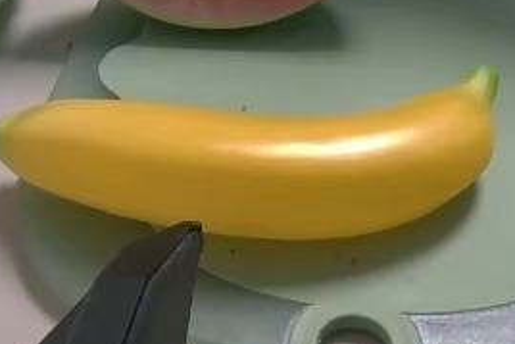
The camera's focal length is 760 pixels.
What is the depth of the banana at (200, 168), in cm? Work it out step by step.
Real size ≈ 13.0 cm
Edges: (27, 182), (492, 146)
Size in pixels = √((492 − 27)² + (182 − 146)²) = 466 px
Distance from the camera = focal length × real size ÷ size in pixels = 760 × 13.0 ÷ 466 = 21.2 cm
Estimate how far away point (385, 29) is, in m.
0.296
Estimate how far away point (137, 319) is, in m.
0.095
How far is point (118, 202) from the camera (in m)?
0.201
